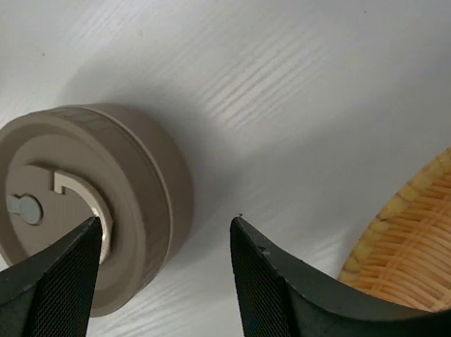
Prompt: Assuming grippers parked at each side edge of the image and the closer one picks things up, will the right gripper pick up the beige lid near (x=61, y=166)?
Response: No.

Prompt: To get the woven orange dish near (x=417, y=257) centred in the shot as soon as possible, should the camera turn left or right?
Response: Right.

Prompt: Where should a text box go to avoid covering the woven orange dish near (x=417, y=257), left or right?
Response: Left.

